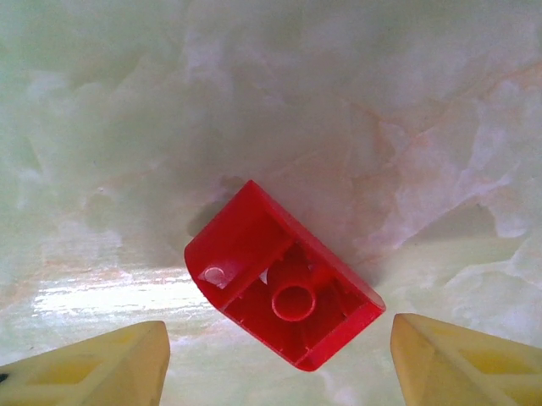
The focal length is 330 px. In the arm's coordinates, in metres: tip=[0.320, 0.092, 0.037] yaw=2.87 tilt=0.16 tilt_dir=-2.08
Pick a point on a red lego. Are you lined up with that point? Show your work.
Red lego: pixel (260, 268)
Going straight down, the gripper lands at: (278, 320)
Offset right in the picture ≈ -0.005 m
Offset up in the picture ≈ 0.016 m
Picture right, in the arm's axes = (cos(yaw), sin(yaw)) = (cos(2.87), sin(2.87)) = (-0.963, 0.268)
Picture up, in the arm's axes = (-sin(yaw), cos(yaw)) = (-0.268, -0.963)
Move = offset right · picture right + offset up · picture up = -0.005 · (-0.963, 0.268) + 0.016 · (-0.268, -0.963) = (0.001, -0.017) m
Target = tip + move = (0.320, 0.092) + (0.001, -0.017) = (0.321, 0.075) m
Length of the move = √(0.001² + (-0.017)²) = 0.017 m
Lined up (within 0.02 m)? 0.017 < 0.02, so yes
